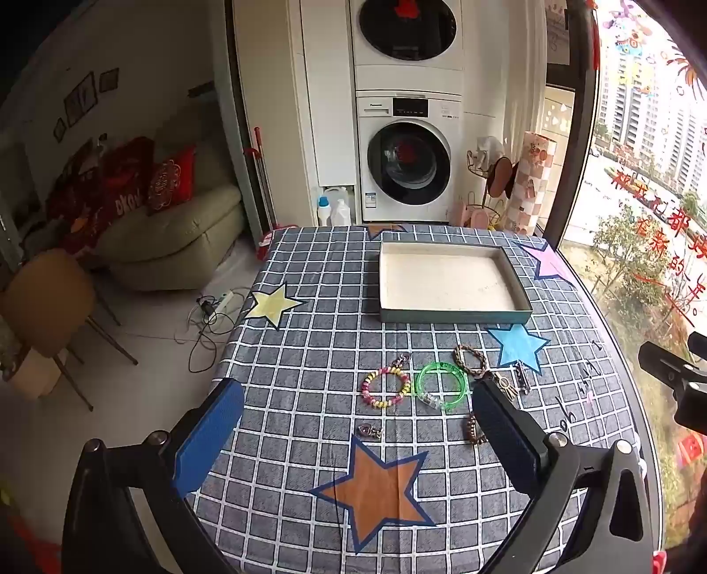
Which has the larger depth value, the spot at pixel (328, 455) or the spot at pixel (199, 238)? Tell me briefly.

Looks like the spot at pixel (199, 238).

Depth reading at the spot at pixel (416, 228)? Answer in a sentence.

The depth is 68 cm.

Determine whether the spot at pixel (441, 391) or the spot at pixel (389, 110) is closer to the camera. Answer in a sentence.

That's the spot at pixel (441, 391).

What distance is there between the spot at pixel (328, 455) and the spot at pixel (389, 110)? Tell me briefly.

Roughly 153 cm.

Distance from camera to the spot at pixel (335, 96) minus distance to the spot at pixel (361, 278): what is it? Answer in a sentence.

The gap is 61 cm.

